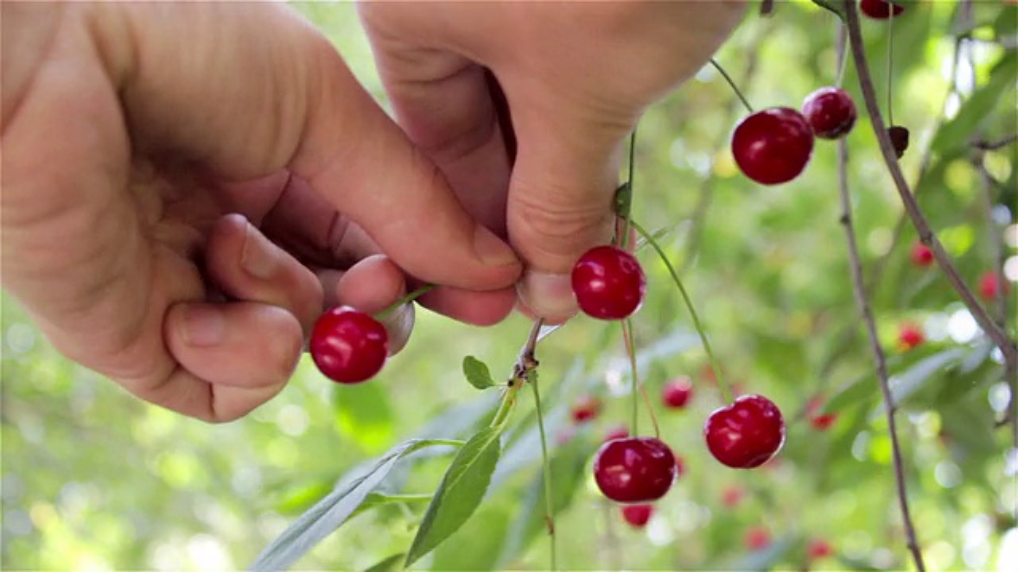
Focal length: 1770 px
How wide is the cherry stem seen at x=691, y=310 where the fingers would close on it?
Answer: 0.1 centimeters
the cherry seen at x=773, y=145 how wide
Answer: 1.9 centimeters
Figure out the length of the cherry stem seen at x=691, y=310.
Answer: 4.7 centimeters
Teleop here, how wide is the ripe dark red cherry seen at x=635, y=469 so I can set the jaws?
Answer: 2.0 centimeters
